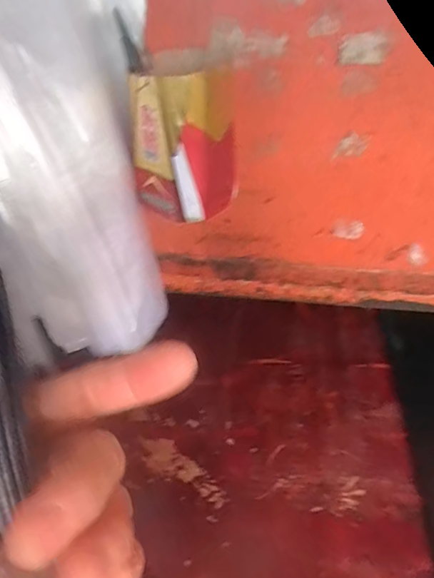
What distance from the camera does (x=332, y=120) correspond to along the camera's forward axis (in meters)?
0.343

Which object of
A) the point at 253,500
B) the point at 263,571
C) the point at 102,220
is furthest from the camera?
the point at 253,500

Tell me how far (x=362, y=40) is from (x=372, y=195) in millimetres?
121

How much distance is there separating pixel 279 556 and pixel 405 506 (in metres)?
0.118

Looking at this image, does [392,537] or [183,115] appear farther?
[392,537]

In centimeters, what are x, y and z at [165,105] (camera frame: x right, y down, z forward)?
(-3.1, -11.1, 27.2)

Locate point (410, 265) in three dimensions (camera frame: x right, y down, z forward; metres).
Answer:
(0.178, -0.021, 0.413)

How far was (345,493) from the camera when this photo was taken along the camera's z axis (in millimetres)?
397

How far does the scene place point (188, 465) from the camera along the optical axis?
0.416 m

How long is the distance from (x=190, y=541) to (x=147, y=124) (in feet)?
1.046

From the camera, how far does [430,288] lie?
41.6cm

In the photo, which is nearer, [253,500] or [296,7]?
[296,7]

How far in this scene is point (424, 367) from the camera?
0.516m

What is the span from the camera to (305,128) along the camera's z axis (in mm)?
349

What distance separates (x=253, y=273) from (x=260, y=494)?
0.199m

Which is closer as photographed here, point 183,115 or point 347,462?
point 183,115

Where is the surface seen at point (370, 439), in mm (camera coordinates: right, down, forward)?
(149, 146, 438)

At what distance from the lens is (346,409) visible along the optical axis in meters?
0.464

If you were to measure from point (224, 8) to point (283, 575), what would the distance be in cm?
41.4

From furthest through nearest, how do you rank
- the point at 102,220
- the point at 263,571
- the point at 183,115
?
the point at 263,571, the point at 102,220, the point at 183,115

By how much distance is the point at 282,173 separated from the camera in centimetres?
37.3

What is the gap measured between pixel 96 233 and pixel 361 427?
320mm

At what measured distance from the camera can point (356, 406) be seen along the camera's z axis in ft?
1.533
